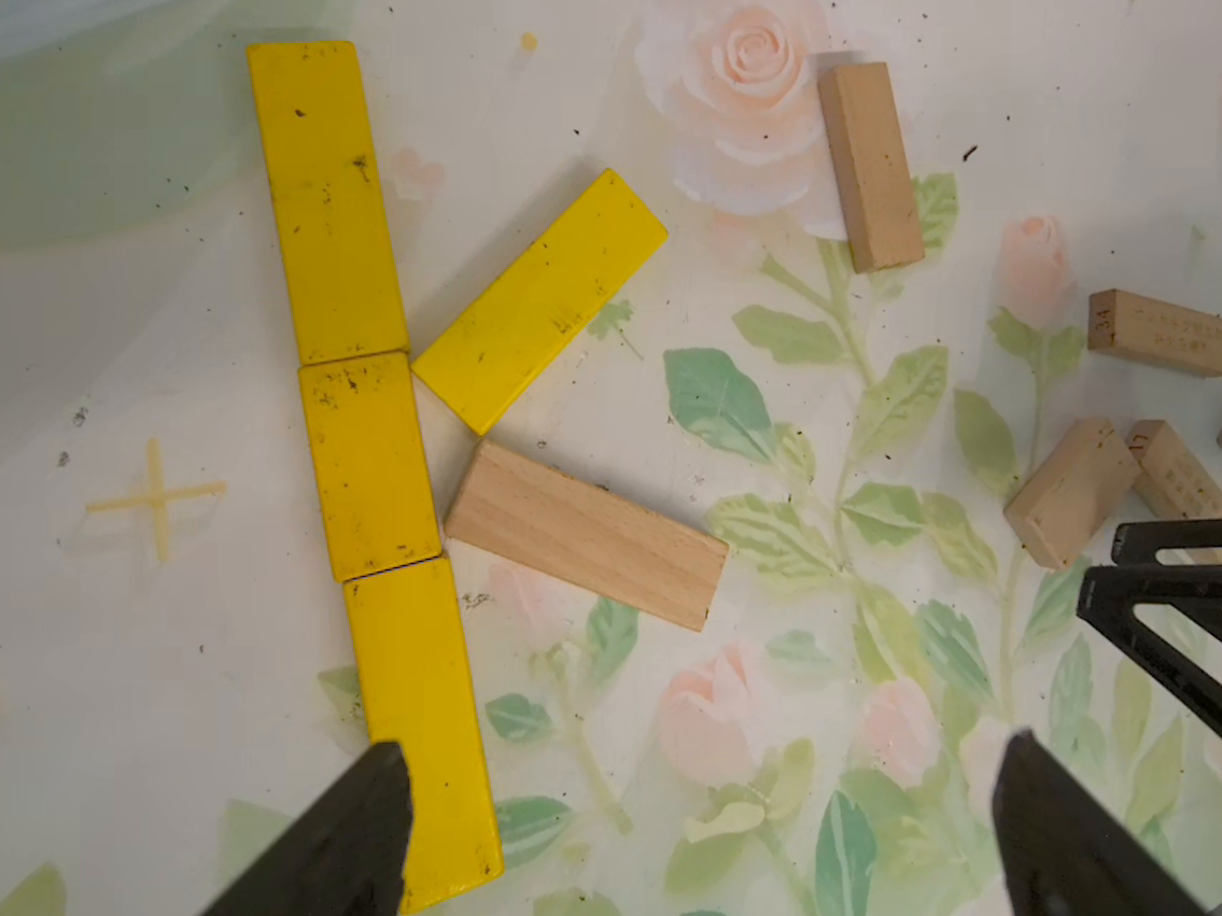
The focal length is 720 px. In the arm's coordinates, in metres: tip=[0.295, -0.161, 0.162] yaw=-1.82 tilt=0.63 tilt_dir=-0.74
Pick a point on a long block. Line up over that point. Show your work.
Long block: pixel (314, 138)
Where the gripper would land: (567, 584)
Gap right in the image ≈ -0.075 m
Gap up in the image ≈ 0.126 m
Image right, in the arm's axes = (cos(yaw), sin(yaw)) = (cos(-1.82), sin(-1.82)) = (-0.247, -0.969)
Image up, in the arm's axes = (-sin(yaw), cos(yaw)) = (0.969, -0.247)
Move = gap right × image right + gap up × image up = -0.075 × (-0.247, -0.969) + 0.126 × (0.969, -0.247) = (0.141, 0.042) m
Target = tip + move = (0.295, -0.161) + (0.141, 0.042) = (0.436, -0.119) m
Distance to move = √(0.141² + 0.042²) = 0.147 m
Lined up to begin with (within 0.02 m)? 0.147 ≥ 0.02, so no
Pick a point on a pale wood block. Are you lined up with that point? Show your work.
Pale wood block: pixel (544, 519)
Where the gripper would land: (567, 584)
Gap right in the image ≈ -0.008 m
Gap up in the image ≈ 0.019 m
Image right, in the arm's axes = (cos(yaw), sin(yaw)) = (cos(-1.82), sin(-1.82)) = (-0.247, -0.969)
Image up, in the arm's axes = (-sin(yaw), cos(yaw)) = (0.969, -0.247)
Move = gap right × image right + gap up × image up = -0.008 × (-0.247, -0.969) + 0.019 × (0.969, -0.247) = (0.020, 0.003) m
Target = tip + move = (0.295, -0.161) + (0.020, 0.003) = (0.315, -0.158) m
Distance to move = √(0.020² + 0.003²) = 0.02022 m
Lined up (within 0.02 m)? 0.02022 ≥ 0.02, so no
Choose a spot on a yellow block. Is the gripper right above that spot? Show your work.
Yellow block: pixel (565, 277)
Where the gripper would land: (567, 584)
Gap right in the image ≈ -0.002 m
Gap up in the image ≈ 0.091 m
Image right, in the arm's axes = (cos(yaw), sin(yaw)) = (cos(-1.82), sin(-1.82)) = (-0.247, -0.969)
Image up, in the arm's axes = (-sin(yaw), cos(yaw)) = (0.969, -0.247)
Move = gap right × image right + gap up × image up = -0.002 × (-0.247, -0.969) + 0.091 × (0.969, -0.247) = (0.089, -0.021) m
Target = tip + move = (0.295, -0.161) + (0.089, -0.021) = (0.384, -0.182) m
Distance to move = √(0.089² + (-0.021)²) = 0.091 m
Lined up (within 0.02 m)? 0.091 ≥ 0.02, so no
